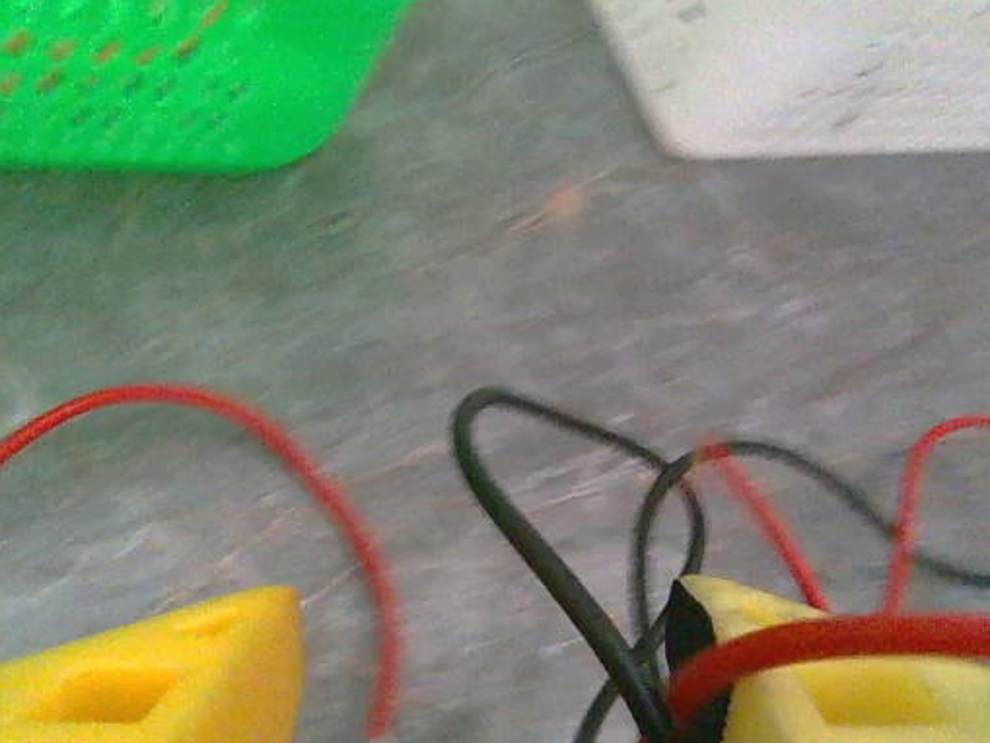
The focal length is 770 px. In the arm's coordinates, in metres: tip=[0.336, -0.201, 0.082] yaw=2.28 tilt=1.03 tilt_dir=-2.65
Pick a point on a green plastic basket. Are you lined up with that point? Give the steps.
Green plastic basket: pixel (74, 16)
Where the gripper would land if lowered straight down: (361, 689)
Error right in the picture ≈ -0.071 m
Error up in the picture ≈ 0.098 m
Picture right, in the arm's axes = (cos(yaw), sin(yaw)) = (cos(2.28), sin(2.28)) = (-0.651, 0.759)
Picture up, in the arm's axes = (-sin(yaw), cos(yaw)) = (-0.759, -0.651)
Move = error right × picture right + error up × picture up = -0.071 × (-0.651, 0.759) + 0.098 × (-0.759, -0.651) = (-0.028, -0.118) m
Goal = tip + move = (0.336, -0.201) + (-0.028, -0.118) = (0.308, -0.319) m
Distance to move = √((-0.028)² + (-0.118)²) = 0.121 m
Lined up (within 0.02 m)? 0.121 ≥ 0.02, so no
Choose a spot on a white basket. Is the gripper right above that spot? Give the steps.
White basket: pixel (786, 10)
Where the gripper would land if lowered straight down: (361, 689)
Error right in the picture ≈ 0.078 m
Error up in the picture ≈ 0.145 m
Picture right, in the arm's axes = (cos(yaw), sin(yaw)) = (cos(2.28), sin(2.28)) = (-0.651, 0.759)
Picture up, in the arm's axes = (-sin(yaw), cos(yaw)) = (-0.759, -0.651)
Move = error right × picture right + error up × picture up = 0.078 × (-0.651, 0.759) + 0.145 × (-0.759, -0.651) = (-0.161, -0.035) m
Goal = tip + move = (0.336, -0.201) + (-0.161, -0.035) = (0.175, -0.236) m
Distance to move = √((-0.161)² + (-0.035)²) = 0.165 m
Lined up (within 0.02 m)? 0.165 ≥ 0.02, so no
